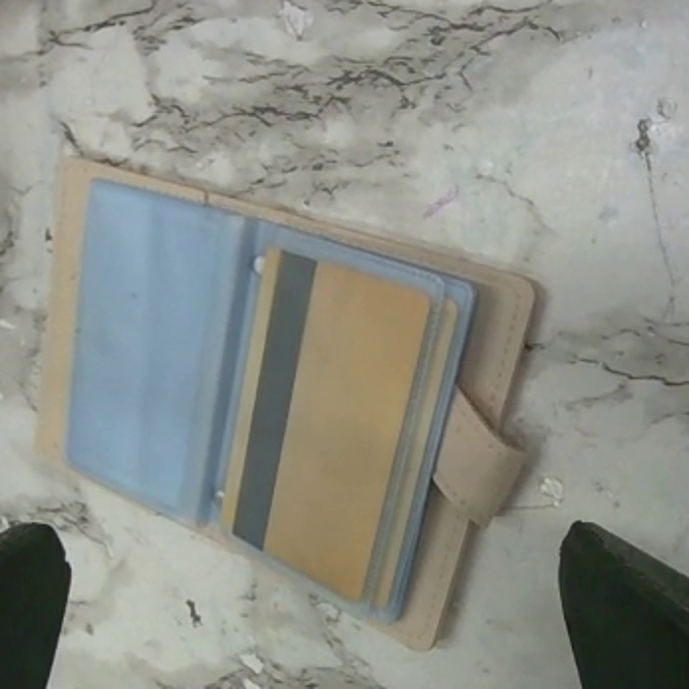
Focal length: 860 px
Q1. Find the true width of the card holder at <282, 348>.
A. 10 cm
B. 5 cm
A1. A.

Q2. Find the distance between the card holder at <282, 348> and the camera.
A. 23 cm
B. 14 cm
A2. A.

